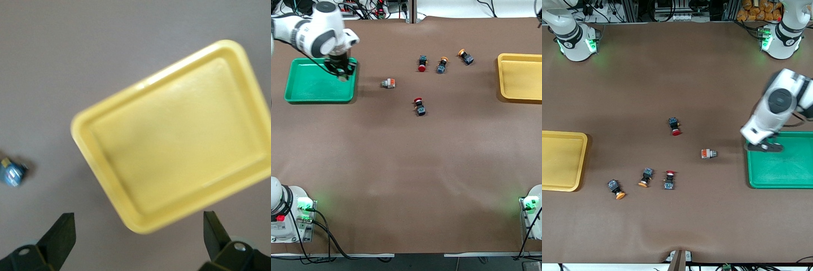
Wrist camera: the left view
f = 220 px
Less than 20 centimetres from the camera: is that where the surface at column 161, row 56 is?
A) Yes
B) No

B

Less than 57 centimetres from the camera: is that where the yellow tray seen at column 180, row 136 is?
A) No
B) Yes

B

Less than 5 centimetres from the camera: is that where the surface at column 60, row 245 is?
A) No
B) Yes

A

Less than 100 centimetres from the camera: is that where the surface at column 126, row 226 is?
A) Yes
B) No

A

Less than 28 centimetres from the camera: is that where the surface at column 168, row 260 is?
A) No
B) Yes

A

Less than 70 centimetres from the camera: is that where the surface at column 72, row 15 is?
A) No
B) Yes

B

